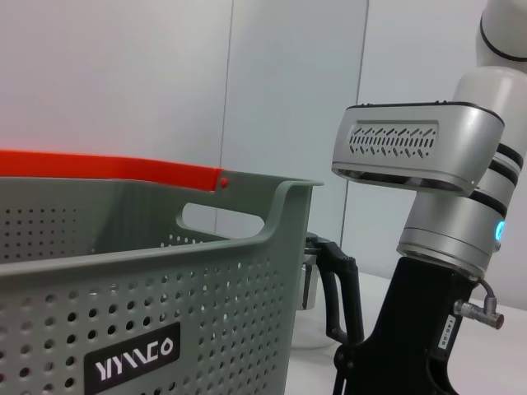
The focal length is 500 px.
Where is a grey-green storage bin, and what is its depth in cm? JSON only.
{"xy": [125, 300], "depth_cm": 24.6}
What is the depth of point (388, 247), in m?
0.94
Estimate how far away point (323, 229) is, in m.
0.96
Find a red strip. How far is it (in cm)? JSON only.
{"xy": [17, 164], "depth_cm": 44.8}
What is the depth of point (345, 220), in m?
0.98
